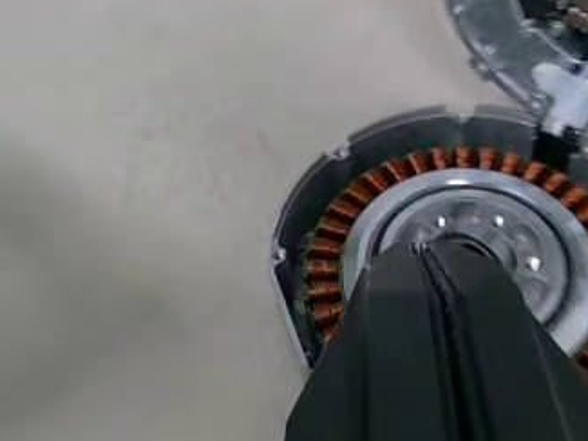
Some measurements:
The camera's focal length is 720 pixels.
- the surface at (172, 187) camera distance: 22 centimetres
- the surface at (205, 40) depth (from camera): 26 centimetres
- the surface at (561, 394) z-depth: 6 centimetres
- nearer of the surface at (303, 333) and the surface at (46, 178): The surface at (303, 333)
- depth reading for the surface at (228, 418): 18 centimetres
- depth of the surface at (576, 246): 17 centimetres
